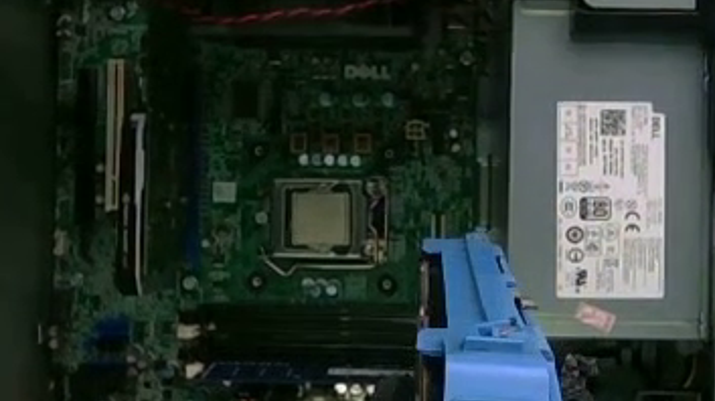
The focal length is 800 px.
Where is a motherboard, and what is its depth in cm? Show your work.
Pixel: (260, 161)
Endpoints: (57, 200), (485, 207)
Apparent size = sqrt((485 - 57)^2 + (207 - 200)^2) = 428 px
Physical size ≈ 24.7 cm
Depth = focal length * physical size / apparent size = 800 * 24.7 / 428 = 46.2 cm
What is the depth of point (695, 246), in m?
0.313
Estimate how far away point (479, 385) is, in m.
0.126
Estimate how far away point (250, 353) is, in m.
0.448
